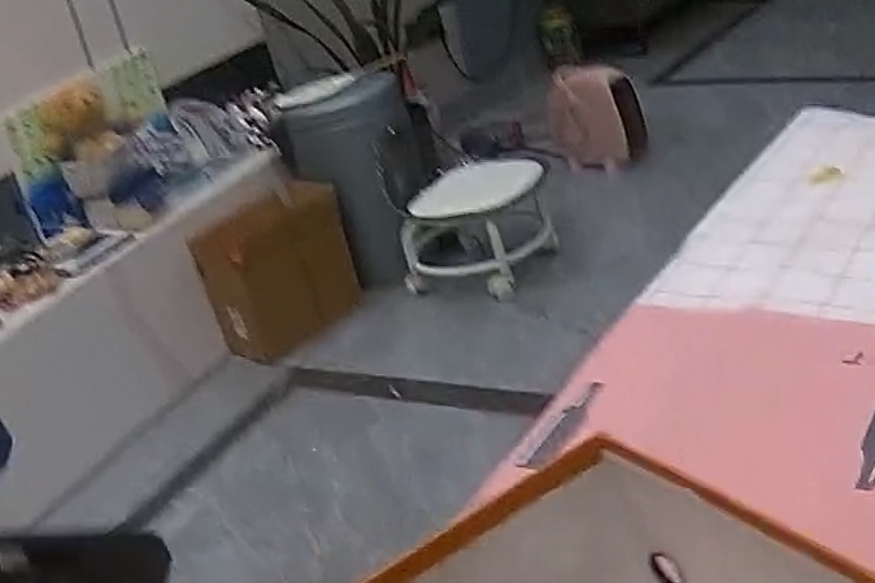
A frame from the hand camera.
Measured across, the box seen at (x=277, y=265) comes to 1 ft.
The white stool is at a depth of 6 ft.
